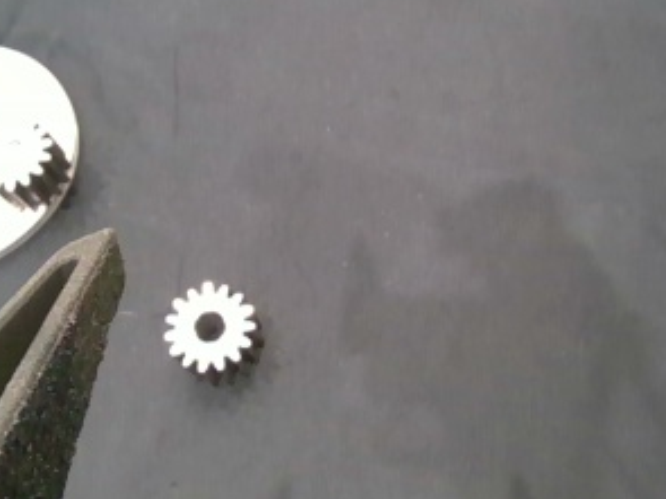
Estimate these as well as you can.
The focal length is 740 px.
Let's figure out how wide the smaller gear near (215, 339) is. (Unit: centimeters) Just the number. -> 4.3
